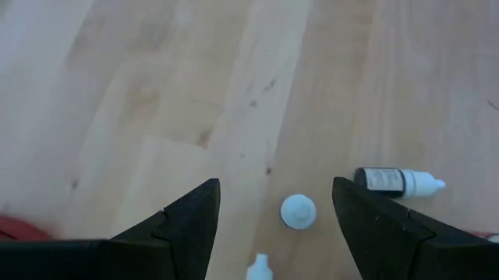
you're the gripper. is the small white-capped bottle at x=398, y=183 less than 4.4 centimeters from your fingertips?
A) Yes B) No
B)
